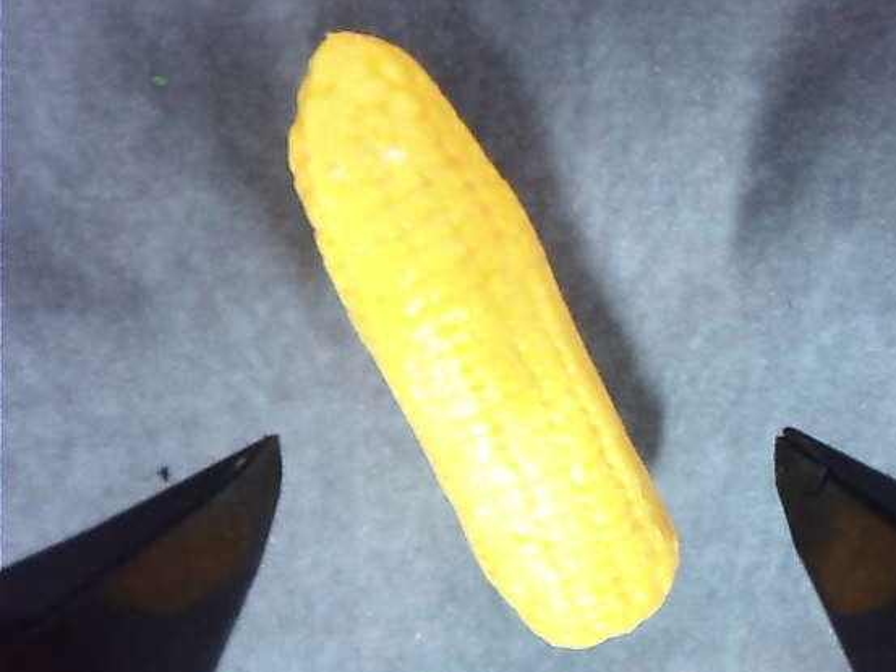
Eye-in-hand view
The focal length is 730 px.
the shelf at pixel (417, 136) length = Shelf not visible
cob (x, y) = (477, 405)
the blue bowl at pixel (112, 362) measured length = Not visible
